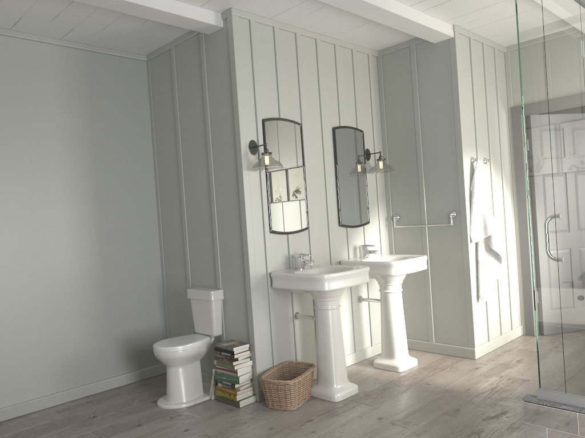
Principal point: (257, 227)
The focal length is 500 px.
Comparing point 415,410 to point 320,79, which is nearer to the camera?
point 415,410

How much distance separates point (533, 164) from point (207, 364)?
283 cm

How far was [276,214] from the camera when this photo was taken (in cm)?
374

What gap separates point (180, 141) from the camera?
4.10 m

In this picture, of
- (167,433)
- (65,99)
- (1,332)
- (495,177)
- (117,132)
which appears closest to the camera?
(167,433)

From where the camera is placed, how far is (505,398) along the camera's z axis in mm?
3315

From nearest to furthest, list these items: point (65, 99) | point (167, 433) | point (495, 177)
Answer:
1. point (167, 433)
2. point (65, 99)
3. point (495, 177)

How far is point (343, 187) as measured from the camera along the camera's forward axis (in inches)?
169

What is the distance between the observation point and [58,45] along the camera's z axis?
153 inches

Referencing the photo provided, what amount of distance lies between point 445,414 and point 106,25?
3522 millimetres

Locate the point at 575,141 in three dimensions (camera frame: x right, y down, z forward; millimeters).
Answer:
(1238, -334, 1962)

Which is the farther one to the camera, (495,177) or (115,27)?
(495,177)

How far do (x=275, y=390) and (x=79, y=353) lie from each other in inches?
63.0

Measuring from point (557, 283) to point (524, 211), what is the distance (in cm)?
308

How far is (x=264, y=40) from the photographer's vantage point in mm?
3746

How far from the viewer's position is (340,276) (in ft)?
11.0

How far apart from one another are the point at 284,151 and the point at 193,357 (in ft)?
5.46

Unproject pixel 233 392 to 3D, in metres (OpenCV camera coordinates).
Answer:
(-0.17, 1.15, 3.50)

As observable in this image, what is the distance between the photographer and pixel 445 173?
4.31 metres

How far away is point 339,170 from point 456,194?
39.5 inches

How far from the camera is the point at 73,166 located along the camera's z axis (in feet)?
12.9

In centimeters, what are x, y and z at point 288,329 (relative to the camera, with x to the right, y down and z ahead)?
(24, 77, 381)

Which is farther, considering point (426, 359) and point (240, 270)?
point (426, 359)
